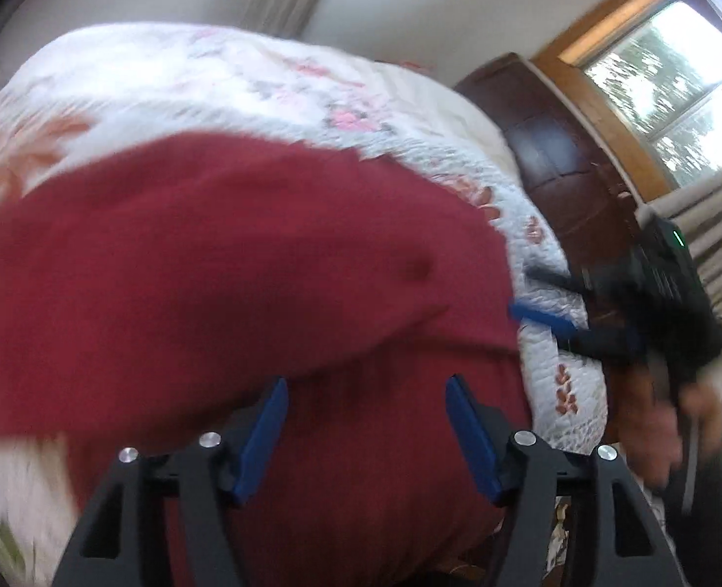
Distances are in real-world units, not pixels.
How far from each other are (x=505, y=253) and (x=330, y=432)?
327mm

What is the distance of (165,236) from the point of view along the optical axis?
0.519 feet

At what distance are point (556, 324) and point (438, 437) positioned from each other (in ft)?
0.398

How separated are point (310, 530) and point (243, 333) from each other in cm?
12.1

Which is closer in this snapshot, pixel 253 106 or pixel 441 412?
pixel 441 412

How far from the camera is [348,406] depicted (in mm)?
169

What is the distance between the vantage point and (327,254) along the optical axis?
199 millimetres

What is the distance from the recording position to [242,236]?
177mm

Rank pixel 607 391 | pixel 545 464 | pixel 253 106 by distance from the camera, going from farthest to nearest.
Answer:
pixel 607 391 → pixel 253 106 → pixel 545 464

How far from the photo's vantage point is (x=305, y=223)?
0.663 feet

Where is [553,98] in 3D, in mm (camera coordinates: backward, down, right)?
(-935, -884, 851)

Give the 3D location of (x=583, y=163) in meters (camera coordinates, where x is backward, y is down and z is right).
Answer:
(-0.857, -0.515, 0.860)

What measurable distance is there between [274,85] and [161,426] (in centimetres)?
84.9

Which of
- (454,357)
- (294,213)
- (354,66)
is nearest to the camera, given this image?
(294,213)

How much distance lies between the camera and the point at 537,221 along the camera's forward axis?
0.541m

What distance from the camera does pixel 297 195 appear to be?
0.685 feet

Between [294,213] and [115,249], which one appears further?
[294,213]

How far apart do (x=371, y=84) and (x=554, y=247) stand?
2.529 feet

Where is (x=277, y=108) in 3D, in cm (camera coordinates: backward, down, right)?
(-62.2, -45.5, -20.5)

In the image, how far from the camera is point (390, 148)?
46.6 centimetres

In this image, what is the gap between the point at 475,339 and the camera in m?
0.264

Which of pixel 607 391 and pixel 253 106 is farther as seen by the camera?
pixel 607 391

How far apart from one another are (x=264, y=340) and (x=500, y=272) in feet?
0.980
